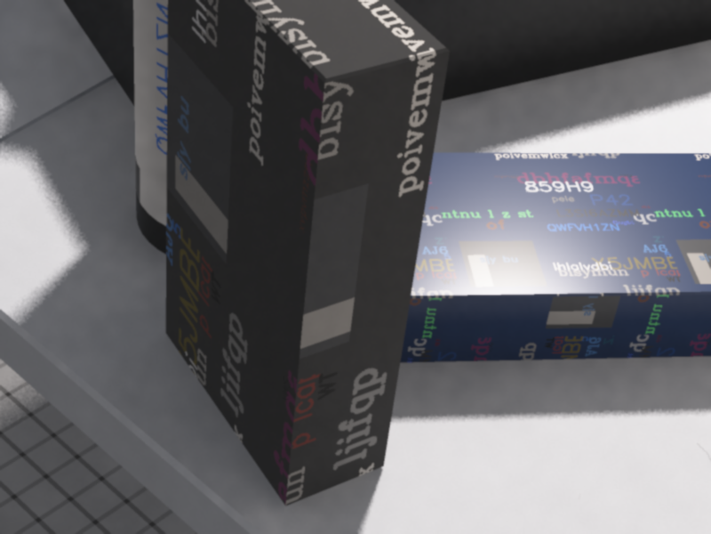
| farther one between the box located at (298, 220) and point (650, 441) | Point (650, 441). |
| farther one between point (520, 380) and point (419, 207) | Point (520, 380). |
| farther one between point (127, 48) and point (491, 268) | Point (127, 48). |
